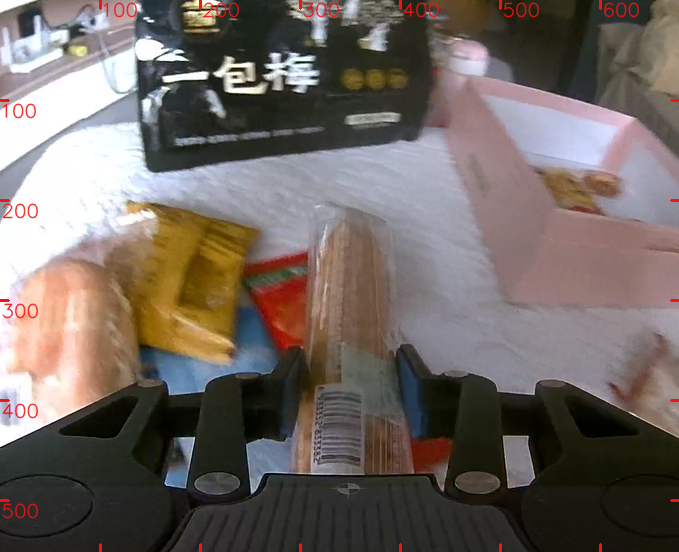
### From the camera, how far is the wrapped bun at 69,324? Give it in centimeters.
14.3

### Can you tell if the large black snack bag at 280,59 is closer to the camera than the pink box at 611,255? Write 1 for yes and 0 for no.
0

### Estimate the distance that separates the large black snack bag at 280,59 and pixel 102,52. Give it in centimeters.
170.0

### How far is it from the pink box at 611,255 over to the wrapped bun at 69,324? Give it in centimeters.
27.1

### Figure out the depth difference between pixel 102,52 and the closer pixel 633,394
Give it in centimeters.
127.2

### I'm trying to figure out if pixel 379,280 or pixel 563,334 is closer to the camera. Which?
pixel 379,280

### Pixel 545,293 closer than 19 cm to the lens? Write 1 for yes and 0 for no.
0

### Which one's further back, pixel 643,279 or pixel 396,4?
pixel 396,4

